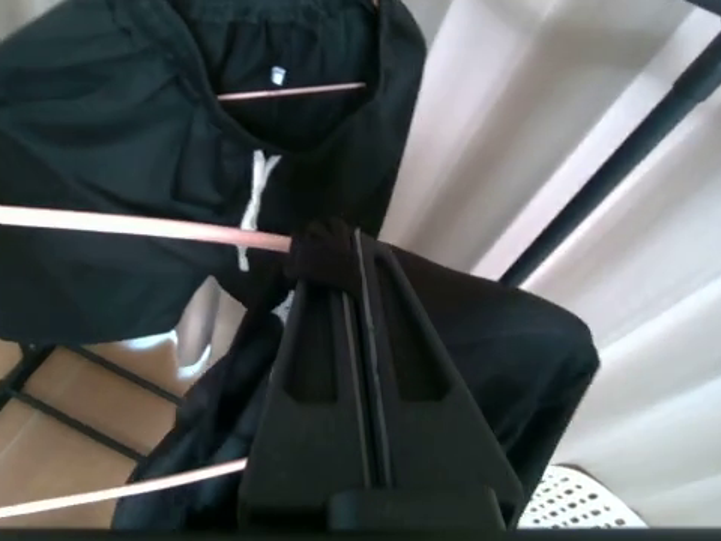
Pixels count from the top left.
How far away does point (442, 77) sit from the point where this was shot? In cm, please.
62 centimeters.
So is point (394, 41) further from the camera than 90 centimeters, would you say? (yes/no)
No.
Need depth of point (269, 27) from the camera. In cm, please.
44 centimeters.
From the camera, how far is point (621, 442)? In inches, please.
39 inches.
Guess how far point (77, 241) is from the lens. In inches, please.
17 inches.
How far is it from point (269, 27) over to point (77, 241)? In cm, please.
27 centimeters.
